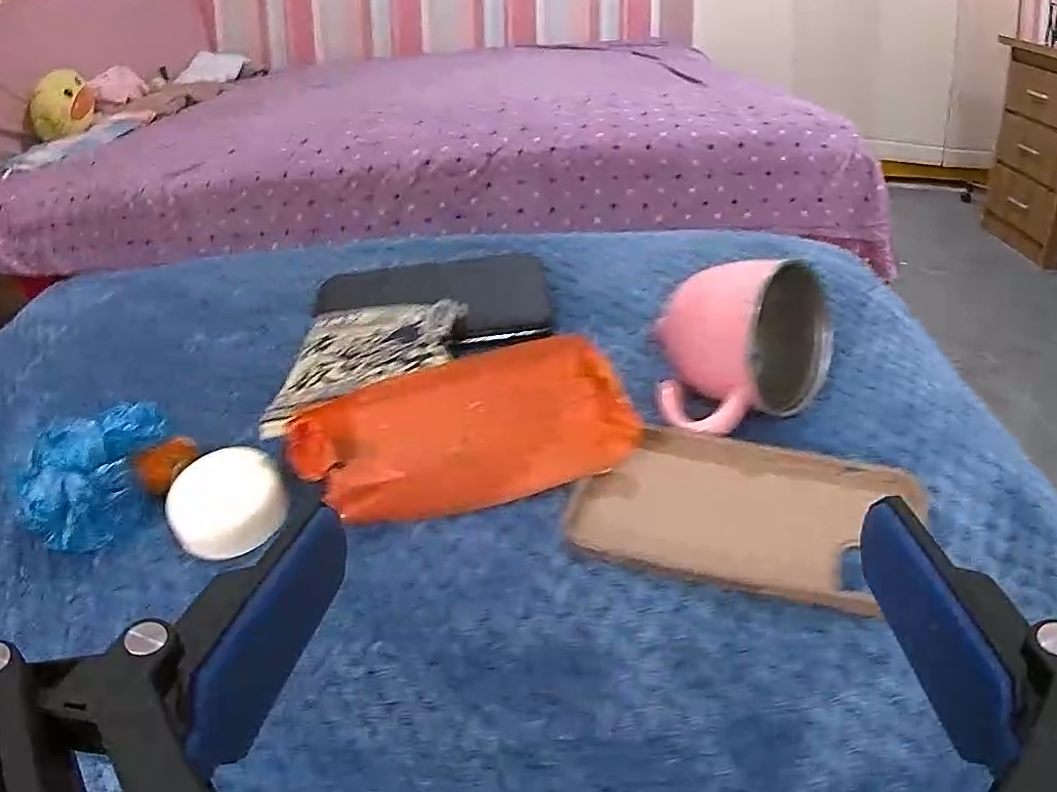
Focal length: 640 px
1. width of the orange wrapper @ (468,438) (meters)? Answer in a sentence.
To grasp the orange wrapper @ (468,438), the gripper must open about 0.064 meters.
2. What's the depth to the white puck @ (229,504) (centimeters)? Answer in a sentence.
From the viewpoint of this photo, the white puck @ (229,504) is 23.6 centimeters away.
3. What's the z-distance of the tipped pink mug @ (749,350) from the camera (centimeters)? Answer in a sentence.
The tipped pink mug @ (749,350) appears at a camera distance of 28.0 centimeters.
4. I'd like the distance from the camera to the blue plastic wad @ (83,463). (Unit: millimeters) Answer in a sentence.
The distance from the camera to the blue plastic wad @ (83,463) is 214 millimeters.
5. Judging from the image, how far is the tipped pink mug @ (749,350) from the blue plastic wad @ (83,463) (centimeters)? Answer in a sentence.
The estimated distance from the blue plastic wad @ (83,463) to the tipped pink mug @ (749,350) is 31.5 centimeters.
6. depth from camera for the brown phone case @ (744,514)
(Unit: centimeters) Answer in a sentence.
The range from the camera to the brown phone case @ (744,514) is 25.4 centimeters.
